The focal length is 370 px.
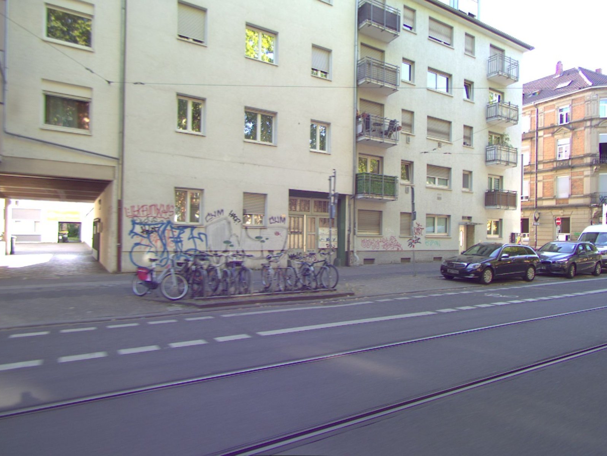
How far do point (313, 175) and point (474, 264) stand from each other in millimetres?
7619

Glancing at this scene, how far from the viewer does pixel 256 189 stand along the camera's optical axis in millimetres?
15940

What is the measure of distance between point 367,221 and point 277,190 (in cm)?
566

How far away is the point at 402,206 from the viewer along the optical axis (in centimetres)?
2075

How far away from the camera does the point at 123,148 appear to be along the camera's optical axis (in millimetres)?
12949

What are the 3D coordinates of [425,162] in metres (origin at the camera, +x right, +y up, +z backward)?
(7.00, 3.61, -21.93)

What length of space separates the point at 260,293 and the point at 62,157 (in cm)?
836

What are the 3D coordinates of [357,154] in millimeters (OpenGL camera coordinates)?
(2768, 3642, -19370)

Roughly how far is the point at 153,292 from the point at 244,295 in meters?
2.34

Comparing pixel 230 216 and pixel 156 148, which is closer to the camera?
pixel 156 148

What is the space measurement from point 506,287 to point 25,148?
16.0 meters

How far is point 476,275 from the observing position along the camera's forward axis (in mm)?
13815

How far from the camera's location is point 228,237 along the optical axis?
15097 mm

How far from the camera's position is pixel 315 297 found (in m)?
9.87

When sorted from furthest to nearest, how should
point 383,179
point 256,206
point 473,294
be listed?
point 383,179
point 256,206
point 473,294

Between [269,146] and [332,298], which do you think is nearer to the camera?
[332,298]

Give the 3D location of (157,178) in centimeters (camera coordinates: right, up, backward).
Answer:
(-538, 177, -1357)

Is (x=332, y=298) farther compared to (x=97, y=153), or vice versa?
(x=97, y=153)

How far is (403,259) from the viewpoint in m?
20.7

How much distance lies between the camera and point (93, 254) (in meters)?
18.0

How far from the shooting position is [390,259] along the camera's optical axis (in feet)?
66.5

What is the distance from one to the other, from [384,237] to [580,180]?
28.0 meters

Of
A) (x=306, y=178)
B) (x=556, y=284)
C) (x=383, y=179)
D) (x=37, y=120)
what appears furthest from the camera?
(x=383, y=179)
